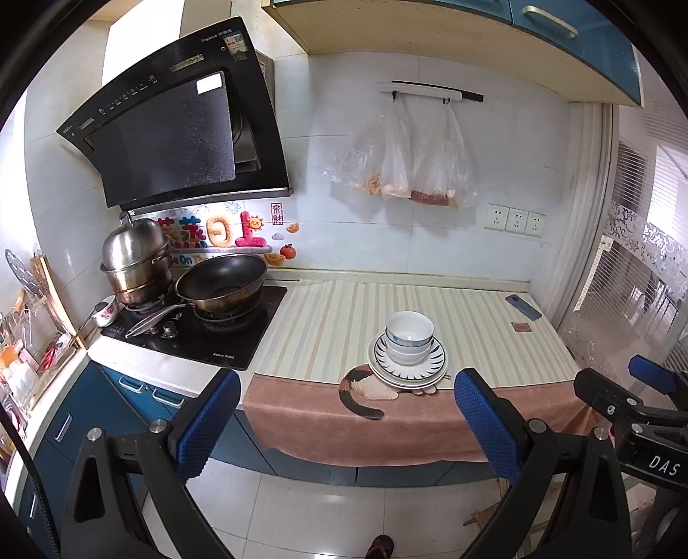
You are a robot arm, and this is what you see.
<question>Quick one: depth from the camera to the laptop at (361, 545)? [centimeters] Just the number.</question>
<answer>not in view</answer>
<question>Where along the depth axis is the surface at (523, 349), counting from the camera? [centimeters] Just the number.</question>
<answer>65</answer>
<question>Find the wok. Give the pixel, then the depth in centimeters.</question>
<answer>(222, 282), 83 cm</answer>
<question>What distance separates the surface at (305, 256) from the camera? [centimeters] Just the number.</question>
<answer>95</answer>
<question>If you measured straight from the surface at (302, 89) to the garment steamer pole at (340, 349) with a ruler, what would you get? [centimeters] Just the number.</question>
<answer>no garment steamer pole visible</answer>
